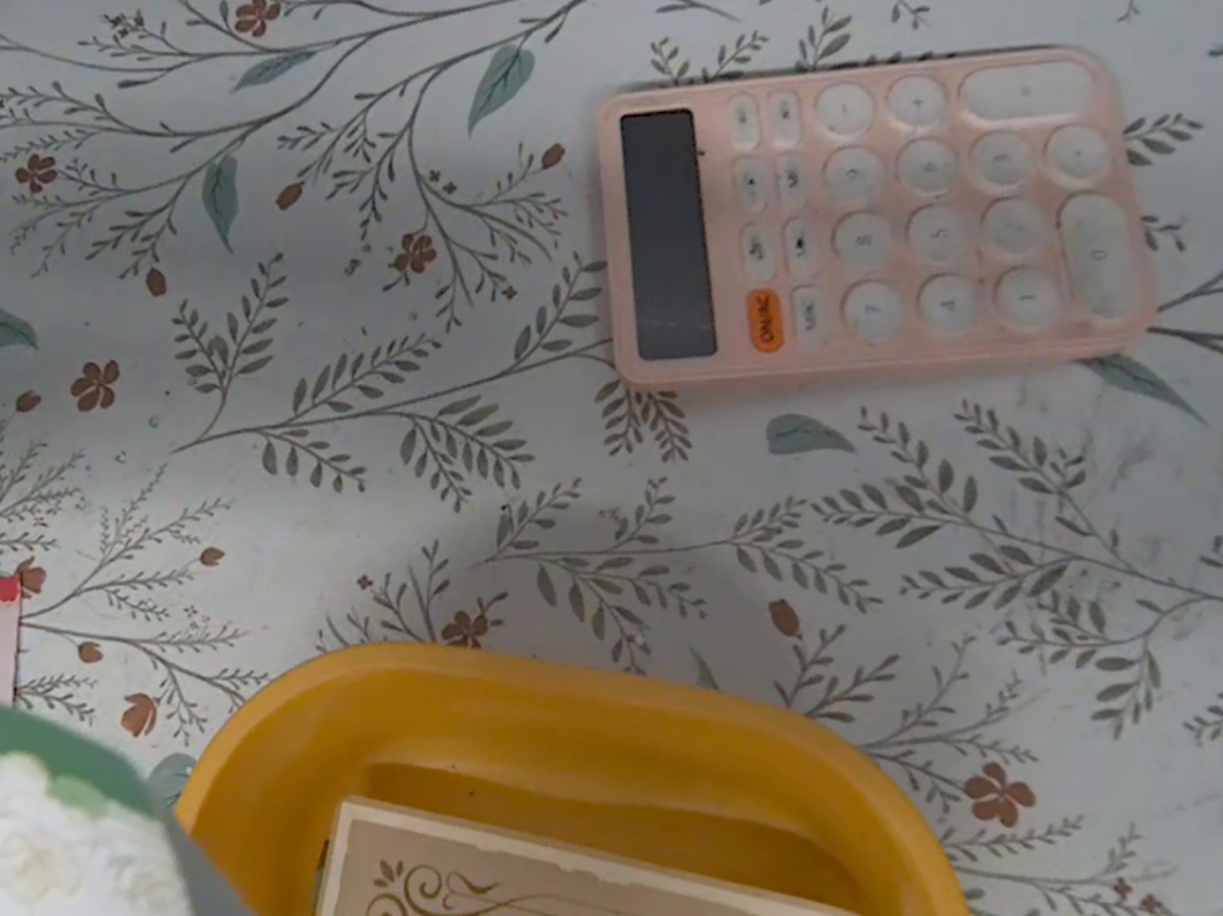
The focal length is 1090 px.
> Does the pink calculator have a width above 0.041 meters? Return a boolean.
True
> which way should the pink calculator move sideways to be horizontally centered in the image? one word please.
left
